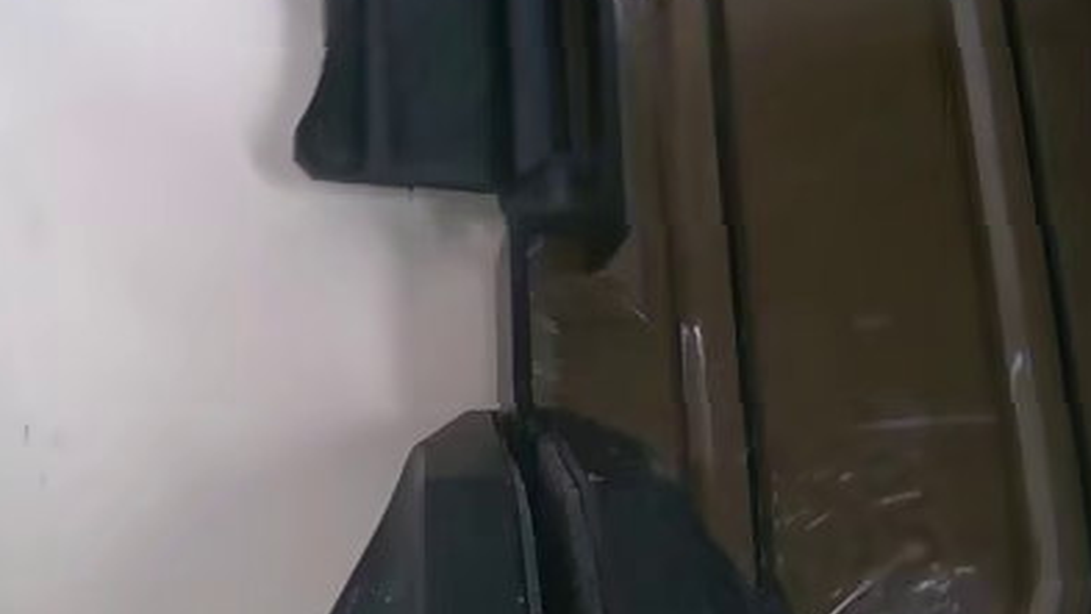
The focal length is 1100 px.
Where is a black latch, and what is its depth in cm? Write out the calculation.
Position in the image: (473, 59)
Edge pixels: (324, 32), (610, 16)
Span in the image = √((610 − 324)² + (32 − 16)²) = 286 px
Actual span ≈ 2.8 cm
Depth = focal length × actual span ÷ span in the image = 1100 × 2.8 ÷ 286 = 10.8 cm
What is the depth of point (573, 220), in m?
0.10
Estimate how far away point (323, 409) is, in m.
0.10
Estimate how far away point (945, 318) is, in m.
0.11
